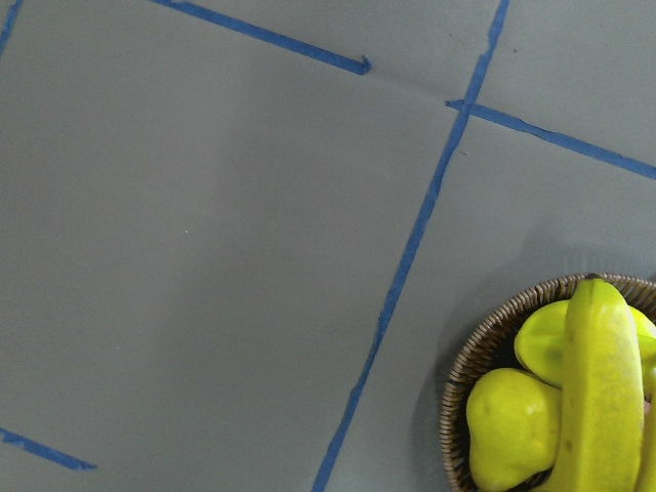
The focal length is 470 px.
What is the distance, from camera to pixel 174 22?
404mm

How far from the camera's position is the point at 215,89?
1.319ft

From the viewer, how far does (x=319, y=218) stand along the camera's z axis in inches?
15.65

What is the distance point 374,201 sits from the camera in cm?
39.6

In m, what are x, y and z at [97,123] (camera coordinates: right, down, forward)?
(-0.198, -0.104, 0.405)

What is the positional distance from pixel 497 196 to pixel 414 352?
146 mm

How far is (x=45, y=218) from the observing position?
1.332 feet

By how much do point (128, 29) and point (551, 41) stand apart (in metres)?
0.357

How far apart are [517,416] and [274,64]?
32.7 cm

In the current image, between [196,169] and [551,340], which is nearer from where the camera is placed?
[551,340]

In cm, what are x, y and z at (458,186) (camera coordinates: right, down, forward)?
(10.7, -4.8, 39.3)

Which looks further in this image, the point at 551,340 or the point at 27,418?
the point at 27,418

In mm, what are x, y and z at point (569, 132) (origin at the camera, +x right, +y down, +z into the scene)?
(198, -92, 390)

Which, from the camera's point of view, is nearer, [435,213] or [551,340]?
[551,340]

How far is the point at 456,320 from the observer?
391 mm

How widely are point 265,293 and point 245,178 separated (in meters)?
0.098

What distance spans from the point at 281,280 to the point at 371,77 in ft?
0.611

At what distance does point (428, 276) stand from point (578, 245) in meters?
0.125

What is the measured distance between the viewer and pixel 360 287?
1.297ft

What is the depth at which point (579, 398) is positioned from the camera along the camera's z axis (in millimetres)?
284

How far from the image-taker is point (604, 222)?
388 millimetres
